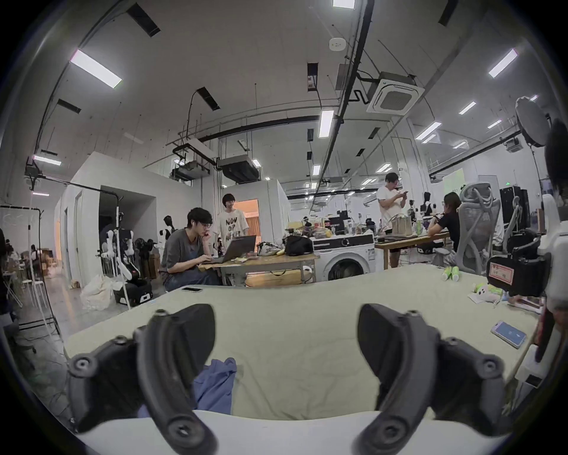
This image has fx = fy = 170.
<question>What is the depth value of the spot at pixel x=368, y=256?
A) 1.41 m B) 0.88 m</question>
<answer>A</answer>
<question>For this image, determine the depth of the spot at pixel x=196, y=264.
A) 0.67 m B) 0.93 m C) 1.31 m</question>
<answer>C</answer>
<question>Report the depth value at the spot at pixel x=139, y=247.
A) 8.76 m B) 5.52 m C) 3.48 m</question>
<answer>C</answer>
